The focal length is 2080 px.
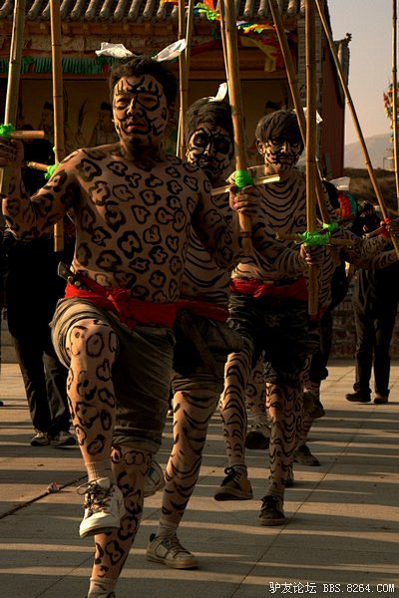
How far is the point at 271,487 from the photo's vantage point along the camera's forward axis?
884cm

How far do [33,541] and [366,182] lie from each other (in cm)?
5718

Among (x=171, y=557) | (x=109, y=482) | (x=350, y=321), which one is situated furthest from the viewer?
(x=350, y=321)

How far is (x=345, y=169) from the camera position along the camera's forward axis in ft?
235

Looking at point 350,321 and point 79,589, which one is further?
point 350,321

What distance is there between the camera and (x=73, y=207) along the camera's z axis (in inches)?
260

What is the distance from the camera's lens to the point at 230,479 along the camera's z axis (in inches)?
346

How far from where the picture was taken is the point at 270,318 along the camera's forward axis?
30.7 feet

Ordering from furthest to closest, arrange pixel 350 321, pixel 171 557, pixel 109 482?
pixel 350 321 > pixel 171 557 > pixel 109 482

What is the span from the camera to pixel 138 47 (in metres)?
27.6

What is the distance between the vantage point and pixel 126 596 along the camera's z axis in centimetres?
679

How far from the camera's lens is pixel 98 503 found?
19.3 feet

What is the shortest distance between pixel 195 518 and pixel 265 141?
1.79 m

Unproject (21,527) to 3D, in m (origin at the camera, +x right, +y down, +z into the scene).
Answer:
(-0.73, 0.94, 8.55)

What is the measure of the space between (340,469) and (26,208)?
559 centimetres

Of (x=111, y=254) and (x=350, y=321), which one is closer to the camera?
(x=111, y=254)

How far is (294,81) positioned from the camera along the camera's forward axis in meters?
9.29

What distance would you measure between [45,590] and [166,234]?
1237 millimetres

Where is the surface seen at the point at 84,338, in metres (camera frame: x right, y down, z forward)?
(-0.34, 0.12, 6.10)

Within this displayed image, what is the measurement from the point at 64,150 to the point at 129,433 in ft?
4.24

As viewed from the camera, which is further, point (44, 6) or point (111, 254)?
point (44, 6)

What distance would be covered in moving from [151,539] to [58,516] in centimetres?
127

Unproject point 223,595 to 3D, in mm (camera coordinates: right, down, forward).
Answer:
(80, 973, 6828)
